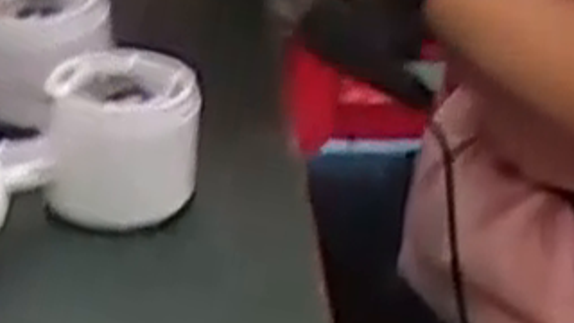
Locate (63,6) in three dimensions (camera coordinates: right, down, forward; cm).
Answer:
(-9.6, -6.7, 60.4)

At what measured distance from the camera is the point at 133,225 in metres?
0.539

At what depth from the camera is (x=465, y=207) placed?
0.780 m

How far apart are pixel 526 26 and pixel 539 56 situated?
2.0 cm

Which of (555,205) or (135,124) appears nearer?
(135,124)

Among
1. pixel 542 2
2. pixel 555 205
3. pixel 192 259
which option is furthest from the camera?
pixel 555 205

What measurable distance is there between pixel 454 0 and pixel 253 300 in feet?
0.770

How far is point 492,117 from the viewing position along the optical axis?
2.395 ft

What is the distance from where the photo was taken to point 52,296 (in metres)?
0.485

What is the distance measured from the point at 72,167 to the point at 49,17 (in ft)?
0.332

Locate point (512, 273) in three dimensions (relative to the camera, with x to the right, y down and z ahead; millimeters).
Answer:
(121, 60, 755)

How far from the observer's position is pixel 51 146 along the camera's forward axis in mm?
530

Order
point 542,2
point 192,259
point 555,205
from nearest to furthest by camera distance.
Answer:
point 192,259 → point 542,2 → point 555,205

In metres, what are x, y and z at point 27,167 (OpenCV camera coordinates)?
(-0.098, 0.002, 0.532)

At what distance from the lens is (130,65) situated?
1.807ft

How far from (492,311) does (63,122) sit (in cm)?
31.3

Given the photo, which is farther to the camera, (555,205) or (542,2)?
(555,205)

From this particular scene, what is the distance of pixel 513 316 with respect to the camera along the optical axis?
2.444ft

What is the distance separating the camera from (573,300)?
72.5 cm

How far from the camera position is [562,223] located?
2.418 feet

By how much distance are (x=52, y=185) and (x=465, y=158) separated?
314mm

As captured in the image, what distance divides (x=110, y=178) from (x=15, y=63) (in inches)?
3.63
